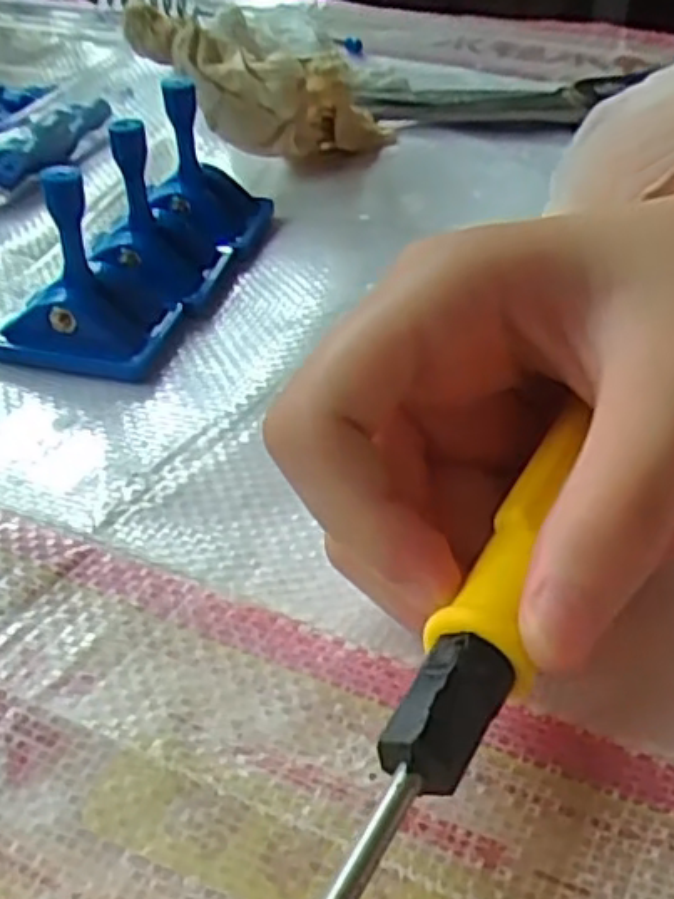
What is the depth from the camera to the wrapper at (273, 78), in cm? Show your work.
Edges: (123, 29), (394, 140)
Physical size across the view ≈ 9.9 cm
Apparent size = √((394 − 123)² + (140 − 29)²) = 293 px
Focal length ≈ 950 px
Depth = focal length × physical size ÷ apparent size = 950 × 9.9 ÷ 293 = 32.1 cm
